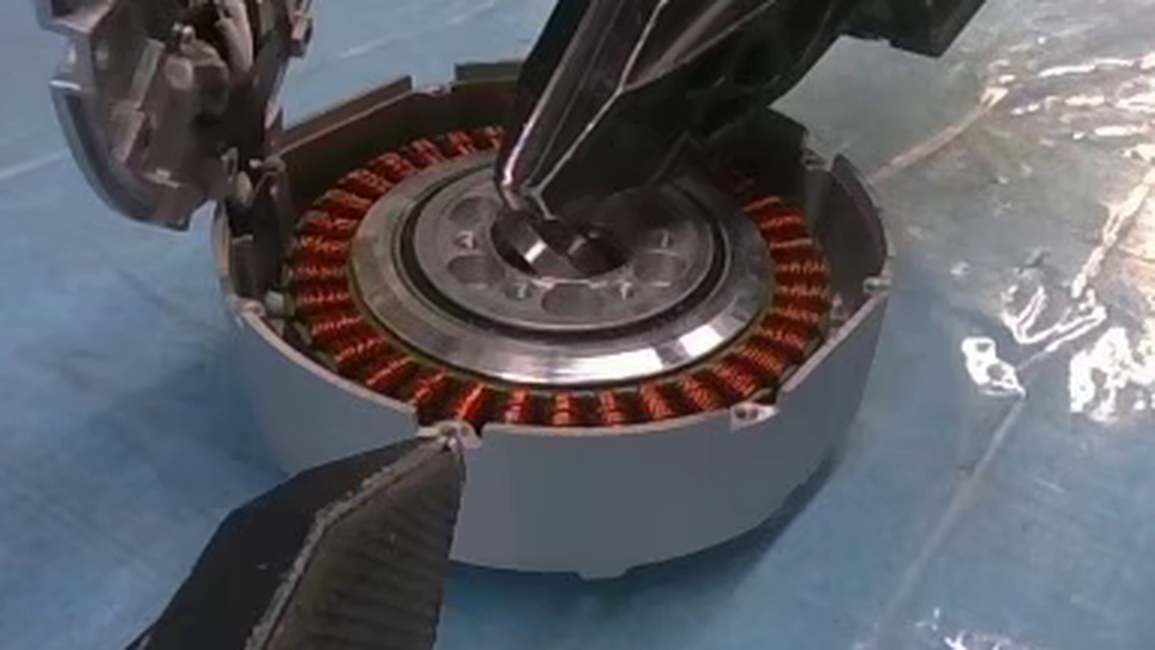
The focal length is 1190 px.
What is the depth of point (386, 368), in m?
0.147
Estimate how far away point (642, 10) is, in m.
0.155
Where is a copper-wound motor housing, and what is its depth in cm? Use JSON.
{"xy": [645, 410], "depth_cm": 14.9}
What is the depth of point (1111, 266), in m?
0.239
